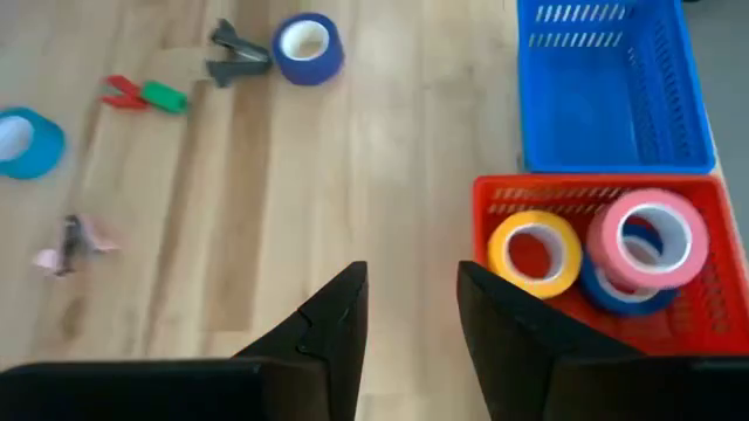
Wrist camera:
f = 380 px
Scanning the image like a line of English text, which would you come to first, the pink tape roll located at (657,205) or the yellow tape roll located at (540,223)?

The yellow tape roll

If a divider were set up midway between the yellow tape roll located at (540,223) and the pink tape roll located at (657,205), which compartment would the pink tape roll located at (657,205) end up in, from the camera's view: left or right?

Right

